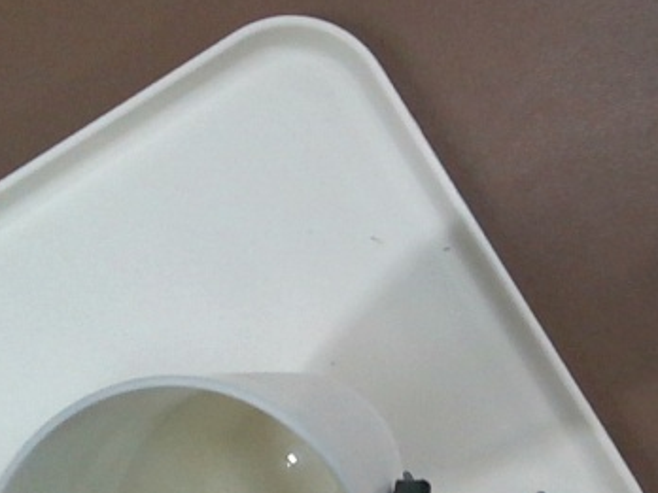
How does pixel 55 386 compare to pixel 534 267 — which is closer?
pixel 534 267

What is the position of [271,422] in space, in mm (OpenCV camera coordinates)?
(-17, 53, 224)

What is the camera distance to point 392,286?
0.239 m

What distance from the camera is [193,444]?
208 millimetres

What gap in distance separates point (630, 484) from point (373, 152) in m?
0.134

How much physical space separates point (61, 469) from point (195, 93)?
0.426 feet

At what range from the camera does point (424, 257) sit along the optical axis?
23.7 centimetres

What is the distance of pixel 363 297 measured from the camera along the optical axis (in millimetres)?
241

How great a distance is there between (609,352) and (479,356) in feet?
0.141

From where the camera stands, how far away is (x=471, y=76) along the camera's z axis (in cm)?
23.8

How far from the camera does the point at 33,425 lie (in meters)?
0.260

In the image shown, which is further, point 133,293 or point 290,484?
point 133,293

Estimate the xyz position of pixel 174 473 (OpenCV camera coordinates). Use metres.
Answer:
(-0.040, 0.060, 0.201)

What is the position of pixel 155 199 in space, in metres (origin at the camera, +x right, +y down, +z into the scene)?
(-0.056, -0.016, 0.252)

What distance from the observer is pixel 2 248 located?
0.856 feet

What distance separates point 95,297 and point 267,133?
0.079 m

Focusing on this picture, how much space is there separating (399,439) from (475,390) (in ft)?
0.097

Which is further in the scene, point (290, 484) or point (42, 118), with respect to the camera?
point (42, 118)

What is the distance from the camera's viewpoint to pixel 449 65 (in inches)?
9.41

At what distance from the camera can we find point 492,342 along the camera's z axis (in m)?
0.233

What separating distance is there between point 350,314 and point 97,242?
0.288 ft
